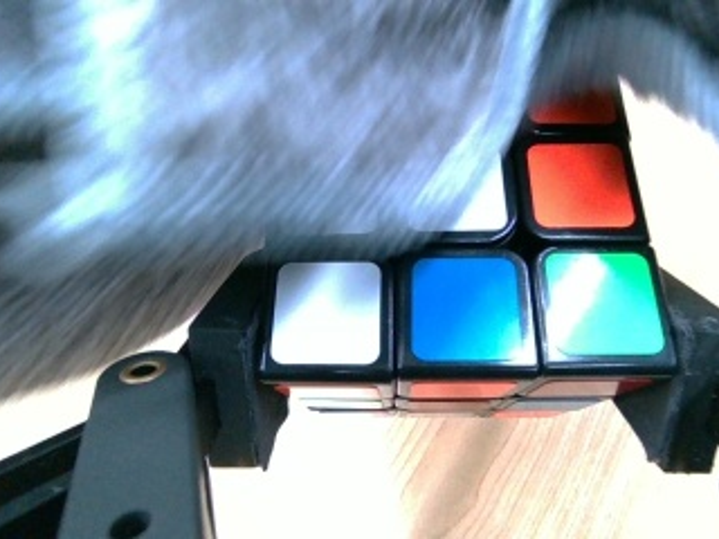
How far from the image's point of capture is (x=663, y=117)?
0.776 feet

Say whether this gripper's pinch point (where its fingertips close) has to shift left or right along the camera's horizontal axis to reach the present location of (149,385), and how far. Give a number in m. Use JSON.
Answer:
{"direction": "left", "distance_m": 0.046}

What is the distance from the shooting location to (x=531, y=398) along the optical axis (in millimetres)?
83

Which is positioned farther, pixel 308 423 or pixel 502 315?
pixel 308 423

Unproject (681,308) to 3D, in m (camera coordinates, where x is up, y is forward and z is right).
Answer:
(-0.006, 0.073, 0.050)

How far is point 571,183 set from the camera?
79mm

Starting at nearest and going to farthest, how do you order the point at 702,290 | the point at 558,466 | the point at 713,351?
the point at 713,351, the point at 558,466, the point at 702,290

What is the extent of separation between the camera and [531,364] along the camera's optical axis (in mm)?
69

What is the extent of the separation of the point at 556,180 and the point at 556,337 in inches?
1.05

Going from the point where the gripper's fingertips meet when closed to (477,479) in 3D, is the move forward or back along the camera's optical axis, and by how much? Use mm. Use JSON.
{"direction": "forward", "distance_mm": 45}

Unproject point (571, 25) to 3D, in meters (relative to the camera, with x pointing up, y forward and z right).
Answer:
(0.042, 0.082, 0.037)

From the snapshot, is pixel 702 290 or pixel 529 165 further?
pixel 702 290

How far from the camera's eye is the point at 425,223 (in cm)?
7.7

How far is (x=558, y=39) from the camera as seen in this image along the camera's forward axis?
3.31 inches

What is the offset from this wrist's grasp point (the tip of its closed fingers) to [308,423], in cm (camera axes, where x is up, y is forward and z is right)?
(-5.2, 7.7, -3.6)

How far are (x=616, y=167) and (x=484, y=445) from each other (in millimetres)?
114

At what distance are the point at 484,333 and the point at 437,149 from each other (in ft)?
0.11

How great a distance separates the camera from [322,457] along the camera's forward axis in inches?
7.06

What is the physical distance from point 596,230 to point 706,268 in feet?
0.46

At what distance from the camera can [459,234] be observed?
7.8cm

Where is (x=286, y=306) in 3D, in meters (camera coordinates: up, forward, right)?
(-0.006, 0.078, -0.011)

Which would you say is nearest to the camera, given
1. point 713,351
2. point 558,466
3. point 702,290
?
point 713,351

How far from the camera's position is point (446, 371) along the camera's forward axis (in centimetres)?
7.1

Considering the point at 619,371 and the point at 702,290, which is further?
the point at 702,290

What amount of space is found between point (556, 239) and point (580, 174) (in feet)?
0.04

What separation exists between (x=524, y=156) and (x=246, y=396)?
60 mm

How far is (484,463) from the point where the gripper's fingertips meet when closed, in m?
0.08
